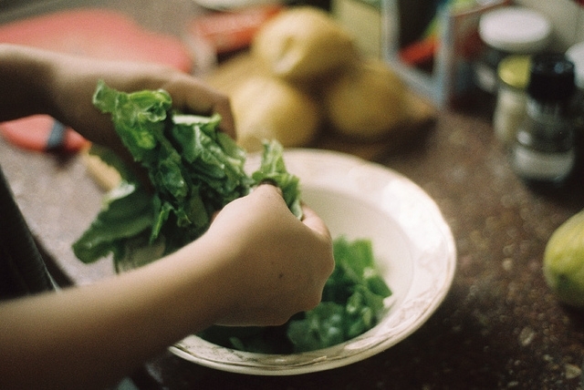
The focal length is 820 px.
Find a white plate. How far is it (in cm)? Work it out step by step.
Position in the image: (395, 253)
Edges: (266, 374), (417, 188)
Span in the image = √((417 − 266)² + (374 − 188)²) = 240 px
True span ≈ 18.2 cm
Depth = focal length × true span ÷ span in the image = 820 × 18.2 ÷ 240 = 62.2 cm
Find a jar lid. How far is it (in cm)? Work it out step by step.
Position in the image: (515, 29)
Edges: (479, 25), (550, 34)
Span in the image = √((550 − 479)² + (34 − 25)²) = 72 px
True span ≈ 6.4 cm
Depth = focal length × true span ÷ span in the image = 820 × 6.4 ÷ 72 = 72.9 cm
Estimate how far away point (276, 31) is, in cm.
79.9
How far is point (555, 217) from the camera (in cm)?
68.4
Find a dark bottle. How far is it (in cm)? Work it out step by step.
Position in the image: (547, 124)
Edges: (541, 186), (554, 54)
Span in the image = √((554 − 541)² + (186 − 54)²) = 133 px
True span ≈ 11.0 cm
Depth = focal length × true span ÷ span in the image = 820 × 11.0 ÷ 133 = 67.8 cm
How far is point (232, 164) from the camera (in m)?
0.586
